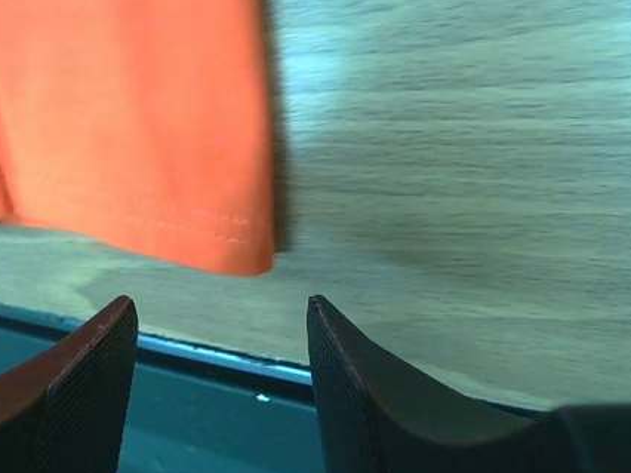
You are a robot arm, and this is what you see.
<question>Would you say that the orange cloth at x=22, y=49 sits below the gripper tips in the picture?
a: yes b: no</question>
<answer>b</answer>
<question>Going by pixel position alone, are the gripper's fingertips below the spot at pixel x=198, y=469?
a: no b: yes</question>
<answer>a</answer>
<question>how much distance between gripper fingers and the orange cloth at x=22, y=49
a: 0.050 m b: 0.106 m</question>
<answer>b</answer>
